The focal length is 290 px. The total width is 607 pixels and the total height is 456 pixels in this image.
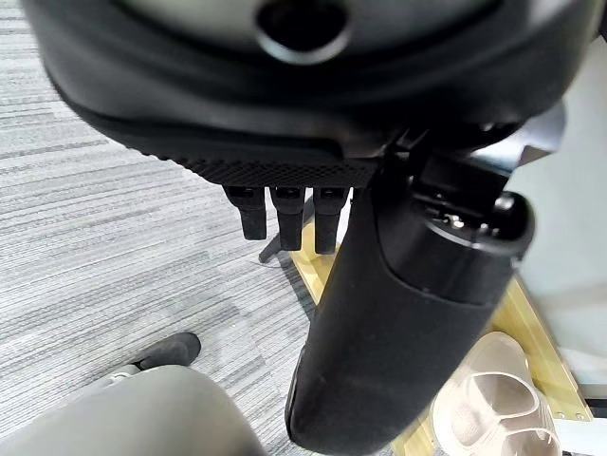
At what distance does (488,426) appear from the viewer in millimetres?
384

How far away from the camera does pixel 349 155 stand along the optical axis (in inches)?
2.46

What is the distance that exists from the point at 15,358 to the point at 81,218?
0.763 ft

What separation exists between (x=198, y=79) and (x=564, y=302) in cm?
57.2

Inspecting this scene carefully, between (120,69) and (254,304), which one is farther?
(254,304)

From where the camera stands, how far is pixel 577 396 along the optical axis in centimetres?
41.4

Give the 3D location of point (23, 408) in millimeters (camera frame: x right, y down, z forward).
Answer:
(-436, 249, 414)

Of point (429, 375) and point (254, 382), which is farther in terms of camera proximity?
point (254, 382)

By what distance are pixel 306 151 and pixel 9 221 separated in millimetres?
626

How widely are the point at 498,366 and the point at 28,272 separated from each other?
0.725 m

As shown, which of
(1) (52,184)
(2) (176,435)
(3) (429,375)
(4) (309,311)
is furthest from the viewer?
(4) (309,311)

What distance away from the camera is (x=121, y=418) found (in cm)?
11.4

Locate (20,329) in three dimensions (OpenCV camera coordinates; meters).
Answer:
(-0.455, 0.136, 0.433)

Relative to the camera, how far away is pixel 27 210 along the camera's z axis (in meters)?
0.465

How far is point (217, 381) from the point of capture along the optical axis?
0.534m

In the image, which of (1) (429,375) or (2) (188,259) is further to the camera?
(2) (188,259)

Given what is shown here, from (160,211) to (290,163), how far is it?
0.569 meters

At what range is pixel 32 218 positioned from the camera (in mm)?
466

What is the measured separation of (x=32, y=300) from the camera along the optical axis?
44.6 cm

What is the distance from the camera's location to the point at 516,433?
38.5cm

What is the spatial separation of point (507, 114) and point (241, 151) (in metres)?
0.051

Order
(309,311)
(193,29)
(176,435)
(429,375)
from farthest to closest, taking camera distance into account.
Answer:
(309,311)
(176,435)
(429,375)
(193,29)

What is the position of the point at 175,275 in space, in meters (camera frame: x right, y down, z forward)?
(-0.267, 0.066, 0.541)
